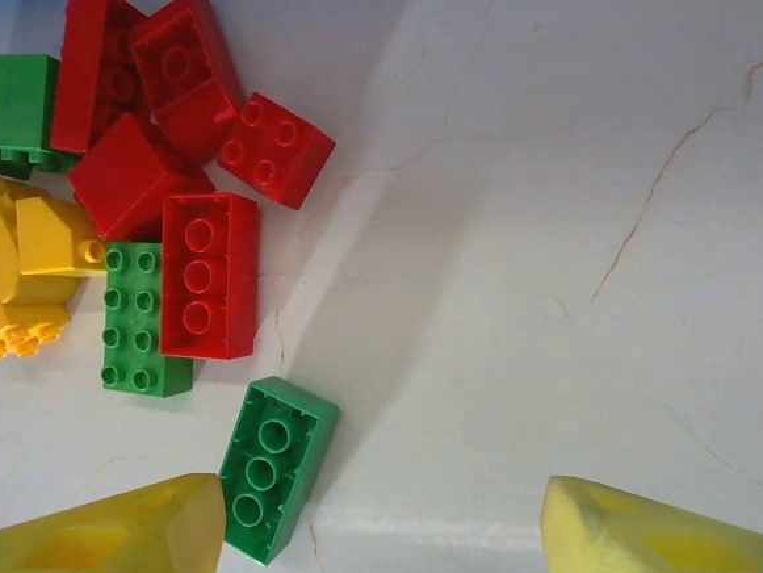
If the image were flipped horizontally, which would be further left, the yellow brick at <59, 243> or the green lego at <284, 423>?
the green lego

Calling sorted(objects, key=lambda o: o.y) on pixel coordinates with y pointing down, which is last, the red lego at <212, 230> or the green lego at <284, 423>?
the green lego

Would a gripper entering from the left border of the photo reach the red lego at <212, 230> sooner than one entering from the right border?
yes

After rotating the image 360 degrees, is the green lego at <284, 423> on the right or left of the yellow brick at <59, 243>?
right

